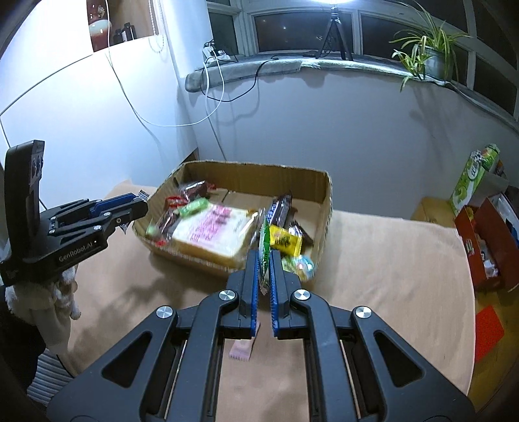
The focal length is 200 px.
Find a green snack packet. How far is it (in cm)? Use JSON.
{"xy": [199, 204], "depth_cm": 28.8}
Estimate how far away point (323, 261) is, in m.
0.247
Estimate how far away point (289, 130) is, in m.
0.637
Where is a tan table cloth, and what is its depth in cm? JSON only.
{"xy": [408, 270], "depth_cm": 20.7}
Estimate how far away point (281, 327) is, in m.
0.063
